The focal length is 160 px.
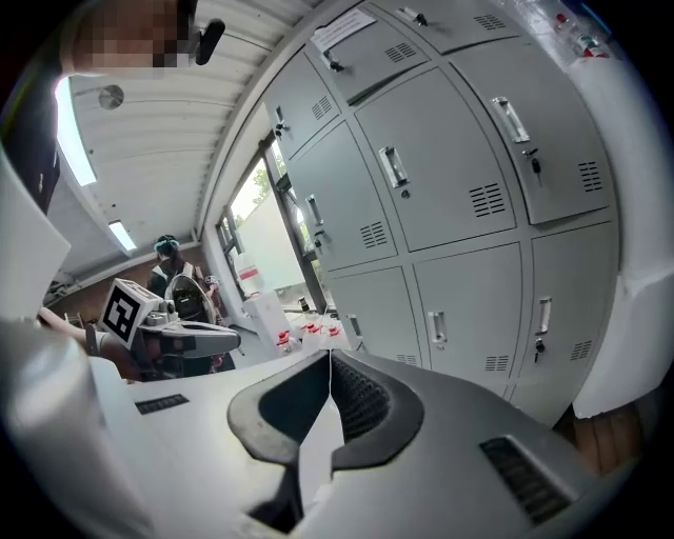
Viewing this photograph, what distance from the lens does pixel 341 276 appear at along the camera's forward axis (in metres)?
0.543

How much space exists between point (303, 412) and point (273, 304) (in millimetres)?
1600

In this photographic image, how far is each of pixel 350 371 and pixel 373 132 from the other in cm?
49.5

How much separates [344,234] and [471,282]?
0.372 meters

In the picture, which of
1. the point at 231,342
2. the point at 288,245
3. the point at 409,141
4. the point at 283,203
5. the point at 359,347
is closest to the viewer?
the point at 231,342

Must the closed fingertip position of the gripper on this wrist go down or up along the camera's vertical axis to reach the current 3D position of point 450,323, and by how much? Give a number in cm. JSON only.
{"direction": "down", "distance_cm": 9.6}

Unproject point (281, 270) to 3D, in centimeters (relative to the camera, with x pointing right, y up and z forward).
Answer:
(-72.0, 0.0, 203.2)

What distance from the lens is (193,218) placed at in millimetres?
2553

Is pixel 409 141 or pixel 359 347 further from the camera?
pixel 359 347

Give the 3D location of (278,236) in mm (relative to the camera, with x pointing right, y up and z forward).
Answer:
(-701, 409, 1844)

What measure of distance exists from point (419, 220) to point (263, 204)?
1.981 metres

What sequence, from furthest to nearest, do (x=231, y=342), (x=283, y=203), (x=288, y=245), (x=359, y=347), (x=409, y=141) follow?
(x=288, y=245), (x=283, y=203), (x=359, y=347), (x=409, y=141), (x=231, y=342)

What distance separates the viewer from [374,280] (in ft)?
1.552

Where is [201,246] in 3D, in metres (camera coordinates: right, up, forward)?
(-3.256, 0.561, 3.153)

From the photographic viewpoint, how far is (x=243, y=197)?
2.069 metres

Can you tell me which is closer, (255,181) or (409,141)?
(409,141)

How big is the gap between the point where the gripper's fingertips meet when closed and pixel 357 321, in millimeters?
487

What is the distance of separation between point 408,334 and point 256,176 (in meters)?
2.310

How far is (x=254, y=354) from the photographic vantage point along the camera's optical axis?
82.29 inches

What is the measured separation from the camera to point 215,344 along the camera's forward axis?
175 mm

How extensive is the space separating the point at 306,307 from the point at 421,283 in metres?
1.557

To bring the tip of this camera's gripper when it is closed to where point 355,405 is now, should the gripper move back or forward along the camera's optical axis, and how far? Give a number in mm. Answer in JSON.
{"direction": "back", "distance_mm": 28}

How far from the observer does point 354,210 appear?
1.446 ft

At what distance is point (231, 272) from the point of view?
300.1cm

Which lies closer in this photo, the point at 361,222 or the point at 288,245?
the point at 361,222

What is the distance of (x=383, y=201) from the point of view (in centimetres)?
38.4

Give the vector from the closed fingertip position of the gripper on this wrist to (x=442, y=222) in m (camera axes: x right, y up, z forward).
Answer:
(0.253, 0.162, 0.213)
